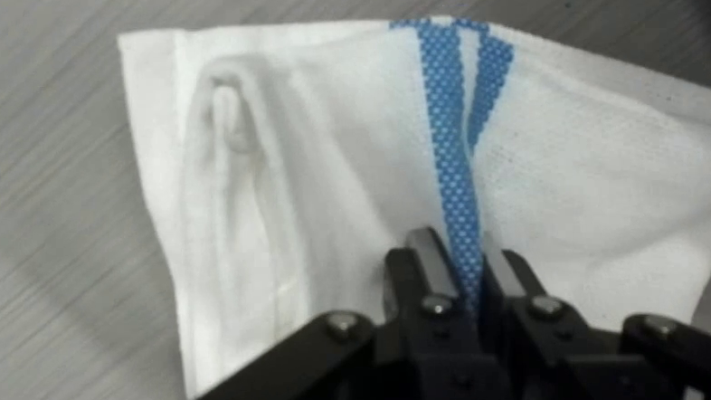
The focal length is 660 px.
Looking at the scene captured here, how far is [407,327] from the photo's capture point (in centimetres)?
12.4

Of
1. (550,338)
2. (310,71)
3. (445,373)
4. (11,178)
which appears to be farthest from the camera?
(11,178)

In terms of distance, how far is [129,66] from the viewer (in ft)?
0.556

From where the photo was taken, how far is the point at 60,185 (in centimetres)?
19.1

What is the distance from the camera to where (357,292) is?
172mm

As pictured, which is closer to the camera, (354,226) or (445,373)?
(445,373)

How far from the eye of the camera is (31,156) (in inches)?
7.43

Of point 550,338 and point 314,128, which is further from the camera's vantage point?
point 314,128

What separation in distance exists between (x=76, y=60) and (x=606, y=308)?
0.526 feet

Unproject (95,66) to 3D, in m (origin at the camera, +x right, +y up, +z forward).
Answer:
(-0.072, 0.037, 0.180)

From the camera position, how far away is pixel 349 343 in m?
0.114

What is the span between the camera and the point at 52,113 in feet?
0.606

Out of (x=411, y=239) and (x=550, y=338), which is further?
(x=411, y=239)

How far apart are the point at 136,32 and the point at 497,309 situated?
0.389 feet

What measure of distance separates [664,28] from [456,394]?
0.126m

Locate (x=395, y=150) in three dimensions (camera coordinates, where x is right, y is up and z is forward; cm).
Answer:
(1.0, 1.2, 16.2)

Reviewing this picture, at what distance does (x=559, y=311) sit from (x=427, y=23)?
74 millimetres

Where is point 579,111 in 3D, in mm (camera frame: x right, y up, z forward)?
(55, 22, 167)

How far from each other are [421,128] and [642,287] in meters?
0.077

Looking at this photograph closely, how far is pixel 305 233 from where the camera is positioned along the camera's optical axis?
0.166 meters

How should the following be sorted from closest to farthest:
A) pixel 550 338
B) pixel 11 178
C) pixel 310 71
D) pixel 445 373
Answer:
pixel 445 373 → pixel 550 338 → pixel 310 71 → pixel 11 178

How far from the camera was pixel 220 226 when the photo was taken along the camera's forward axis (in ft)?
0.553

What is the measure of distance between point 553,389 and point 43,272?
156 millimetres
